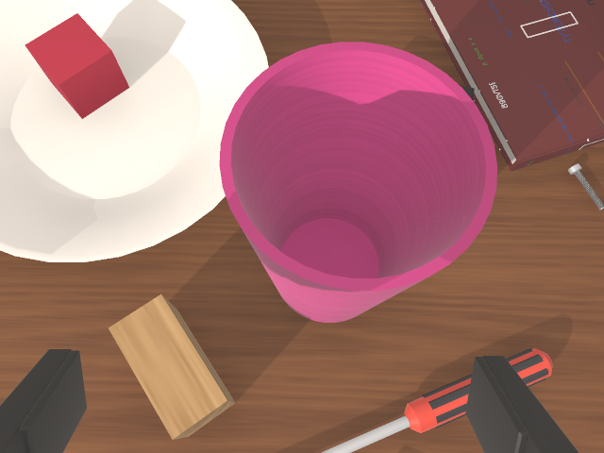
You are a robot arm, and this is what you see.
- how far in front of the tool tip is the screwdriver, along the approach
Measure in millimetres.
- Approx. 69 millimeters
- How far left or right of the fingertips is the plate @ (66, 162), in millimetres?
- 104 millimeters to the left
- Compute the lateral displacement of the block @ (171, 367) from the center of the fingertips. Measure in millimetres.
- 41 millimeters to the left
- You're looking through the wrist camera. How would you move to aim straight at the book, in millimetres?
- 147 millimeters to the right, then 59 millimeters up
- Estimate the sideways and vertical offset of the block @ (78, 65) from the gripper's line of sight. Measure in millimetres.
- 92 millimeters to the left, then 63 millimeters up
- How much must you move, and which ways, to put your fingers on the bolt @ (585, 184), in millimetres?
- 147 millimeters to the right, then 8 millimeters up, then 140 millimeters forward
- What planar move lines the claw up with the cup, no forward motion, in millimetres?
- 30 millimeters to the right, then 24 millimeters up
- Work out where to send the fingers, relative to themselves, to reach point (293, 82). Measure in millimetres.
- 4 millimeters to the right, then 63 millimeters up, then 58 millimeters forward
